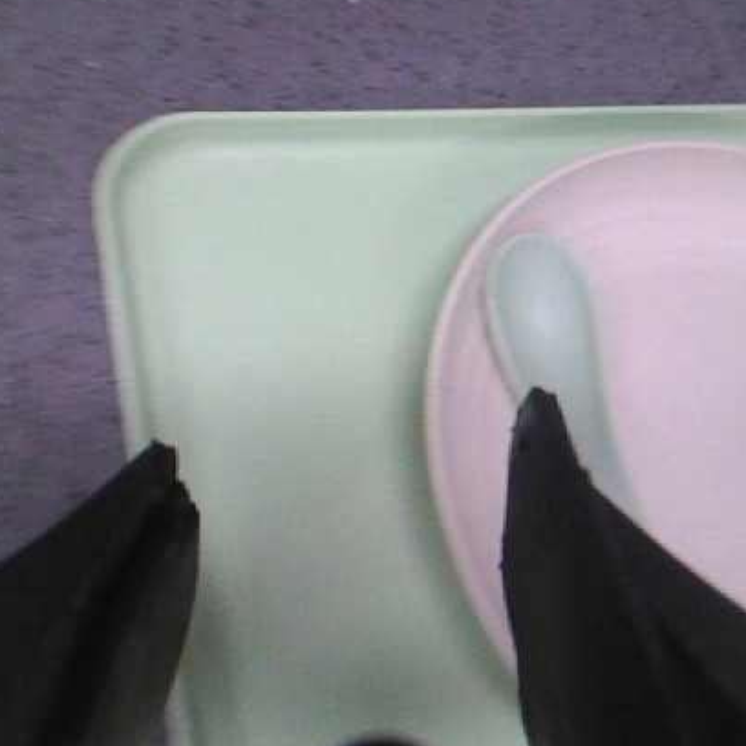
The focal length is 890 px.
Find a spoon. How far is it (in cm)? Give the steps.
Position in the image: (542, 326)
Edge pixels: (513, 391), (599, 372)
Apparent size = √((599 - 513)² + (391 - 372)²) = 88 px
Real size ≈ 2.8 cm
Distance = focal length · real size / apparent size = 890 · 2.8 / 88 = 28.3 cm
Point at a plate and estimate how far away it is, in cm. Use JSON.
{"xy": [721, 253], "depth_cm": 31.9}
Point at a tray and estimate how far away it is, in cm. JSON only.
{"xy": [282, 247], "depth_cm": 28.6}
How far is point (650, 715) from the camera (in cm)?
7.8
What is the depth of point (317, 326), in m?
0.28
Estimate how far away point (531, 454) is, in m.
0.12
